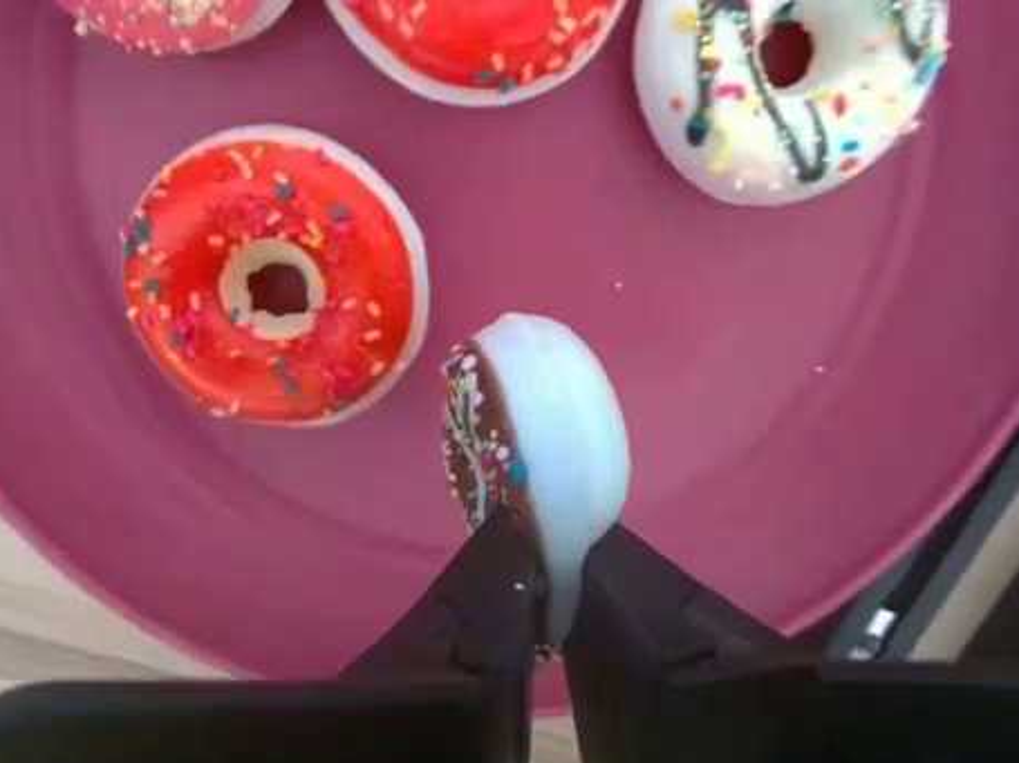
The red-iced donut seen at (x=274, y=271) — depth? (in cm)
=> 12.2 cm
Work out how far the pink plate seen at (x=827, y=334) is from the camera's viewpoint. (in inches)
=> 5.4 in
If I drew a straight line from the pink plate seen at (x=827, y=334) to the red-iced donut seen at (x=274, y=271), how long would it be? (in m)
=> 0.102 m
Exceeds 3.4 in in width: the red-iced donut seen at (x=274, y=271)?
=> no
